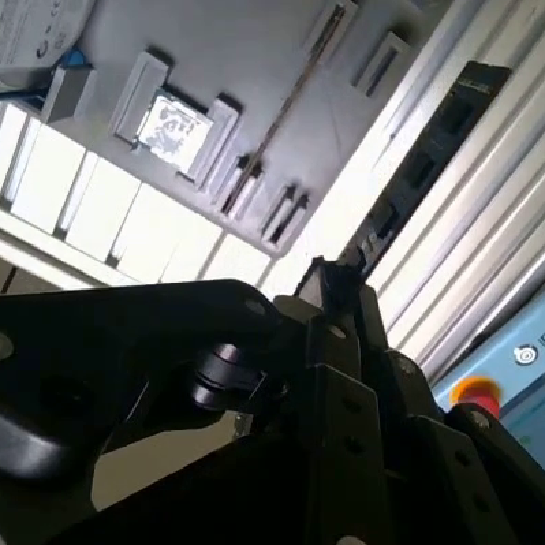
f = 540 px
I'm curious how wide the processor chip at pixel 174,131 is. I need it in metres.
0.04
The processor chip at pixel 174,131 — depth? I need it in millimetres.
328
